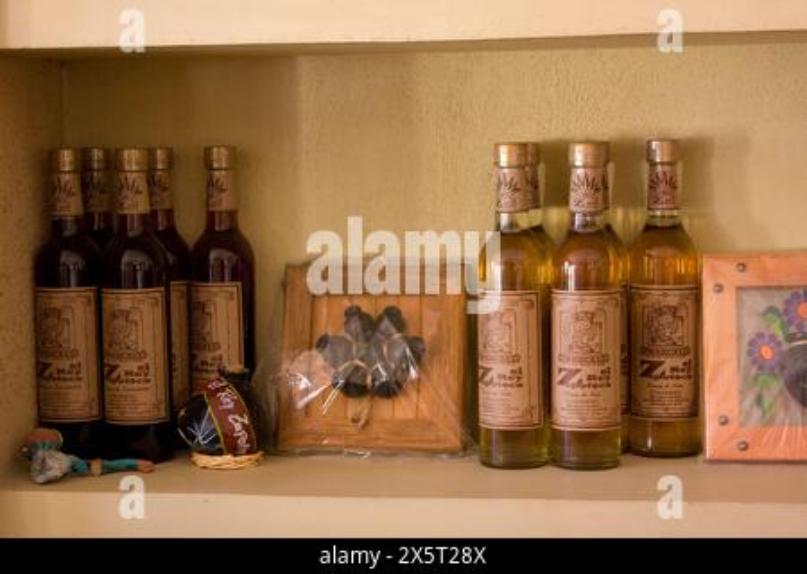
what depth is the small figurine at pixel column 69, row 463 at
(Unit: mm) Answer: 1792 millimeters
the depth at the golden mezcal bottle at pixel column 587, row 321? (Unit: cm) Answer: 176.8 centimeters
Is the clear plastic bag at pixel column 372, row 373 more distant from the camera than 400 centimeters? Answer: no
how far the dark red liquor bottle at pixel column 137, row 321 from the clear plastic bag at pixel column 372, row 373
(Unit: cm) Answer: 23.3 centimeters
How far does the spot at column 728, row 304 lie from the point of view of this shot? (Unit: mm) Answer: 1817 millimeters
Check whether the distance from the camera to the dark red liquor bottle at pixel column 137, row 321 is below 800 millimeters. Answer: no
